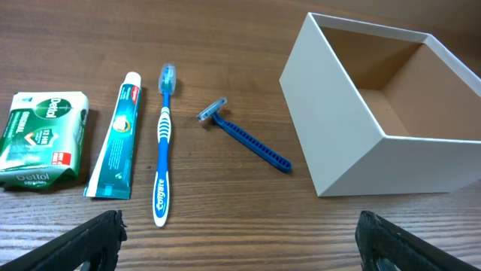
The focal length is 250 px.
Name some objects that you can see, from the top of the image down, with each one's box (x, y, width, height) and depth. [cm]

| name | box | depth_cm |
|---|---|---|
| white cardboard box | [280, 14, 201, 182] | 36.7 |
| blue white toothbrush | [153, 64, 23, 163] | 27.8 |
| toothpaste tube | [84, 72, 57, 127] | 20.6 |
| green soap package | [0, 92, 89, 96] | 19.2 |
| blue disposable razor | [197, 97, 95, 76] | 25.6 |

